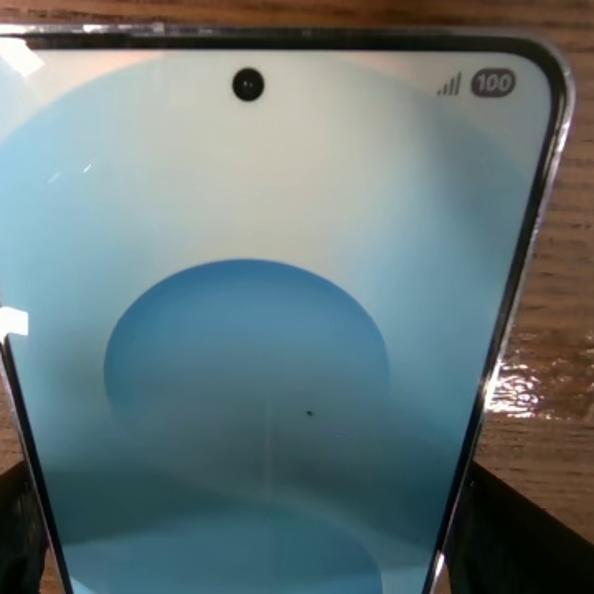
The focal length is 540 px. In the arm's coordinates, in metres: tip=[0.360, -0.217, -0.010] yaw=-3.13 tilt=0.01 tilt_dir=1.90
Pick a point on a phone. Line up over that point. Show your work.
Phone: pixel (251, 195)
Going straight down, the gripper lands at: (244, 487)
Offset right in the image ≈ 0.001 m
Offset up in the image ≈ 0.056 m
Image right, in the arm's axes = (cos(yaw), sin(yaw)) = (cos(-3.13), sin(-3.13)) = (-1.000, -0.012)
Image up, in the arm's axes = (-sin(yaw), cos(yaw)) = (0.012, -1.000)
Move = offset right × image right + offset up × image up = 0.001 × (-1.000, -0.012) + 0.056 × (0.012, -1.000) = (0.000, -0.056) m
Target = tip + move = (0.360, -0.217) + (0.000, -0.056) = (0.360, -0.273) m
Length of the move = √(0.000² + (-0.056)²) = 0.056 m
Lined up to begin with (within 0.02 m)? 0.056 ≥ 0.02, so no
